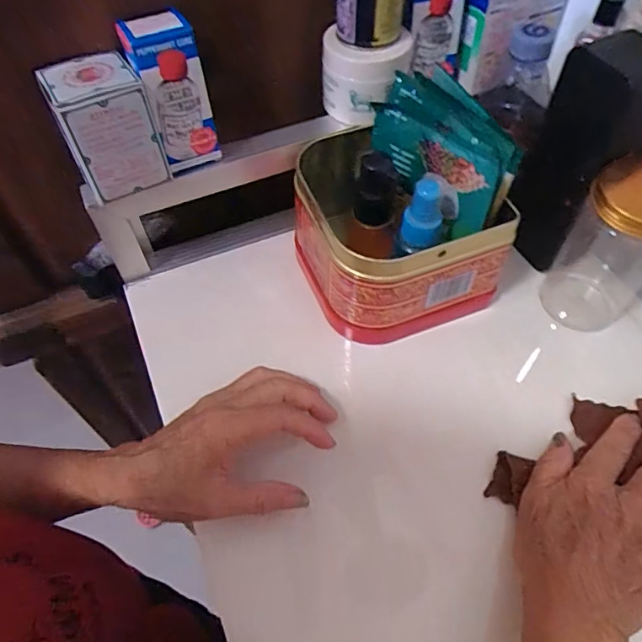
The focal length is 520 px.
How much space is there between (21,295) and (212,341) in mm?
182

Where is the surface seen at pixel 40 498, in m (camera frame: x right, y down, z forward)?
(-0.178, 0.112, 0.327)

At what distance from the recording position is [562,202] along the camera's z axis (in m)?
0.40

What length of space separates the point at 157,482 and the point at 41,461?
0.334 feet

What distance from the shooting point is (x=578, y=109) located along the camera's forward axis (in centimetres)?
37.1

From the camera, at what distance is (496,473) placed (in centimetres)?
35.0

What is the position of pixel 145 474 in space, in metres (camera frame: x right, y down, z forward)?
(-0.107, 0.093, 0.313)

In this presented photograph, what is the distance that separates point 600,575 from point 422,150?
0.29 meters

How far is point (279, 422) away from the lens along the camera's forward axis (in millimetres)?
324

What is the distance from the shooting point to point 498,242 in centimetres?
37.0

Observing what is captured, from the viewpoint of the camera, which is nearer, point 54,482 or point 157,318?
point 54,482

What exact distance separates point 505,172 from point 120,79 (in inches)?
10.32

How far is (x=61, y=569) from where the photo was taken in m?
0.31

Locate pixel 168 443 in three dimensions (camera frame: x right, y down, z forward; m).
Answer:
(-0.094, 0.076, 0.318)

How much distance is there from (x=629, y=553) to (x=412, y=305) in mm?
202

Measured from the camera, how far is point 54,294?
0.50m

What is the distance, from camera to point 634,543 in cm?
28.9

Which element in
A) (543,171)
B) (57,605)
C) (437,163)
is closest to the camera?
(57,605)

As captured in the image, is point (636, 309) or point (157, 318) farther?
point (157, 318)

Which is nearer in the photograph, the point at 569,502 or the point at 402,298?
the point at 569,502

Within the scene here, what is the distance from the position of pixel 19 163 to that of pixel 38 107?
5.1cm

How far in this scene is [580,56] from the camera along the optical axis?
0.35 metres

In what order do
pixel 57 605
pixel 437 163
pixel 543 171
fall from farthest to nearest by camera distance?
pixel 543 171 → pixel 437 163 → pixel 57 605
